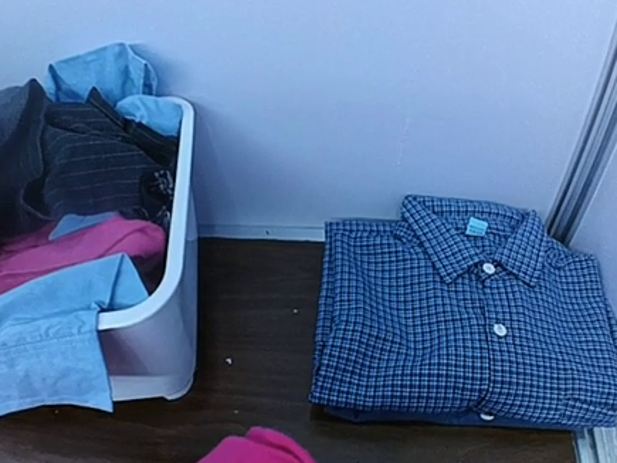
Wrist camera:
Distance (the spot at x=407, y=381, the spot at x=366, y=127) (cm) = 25.5
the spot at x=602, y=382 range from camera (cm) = 36.1
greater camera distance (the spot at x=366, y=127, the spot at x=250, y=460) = spot at x=366, y=127
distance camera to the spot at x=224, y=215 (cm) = 57.6
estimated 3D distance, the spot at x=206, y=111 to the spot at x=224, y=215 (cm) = 14.2
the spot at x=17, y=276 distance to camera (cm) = 34.8
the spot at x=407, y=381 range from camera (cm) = 36.6
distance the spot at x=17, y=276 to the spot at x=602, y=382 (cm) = 51.5
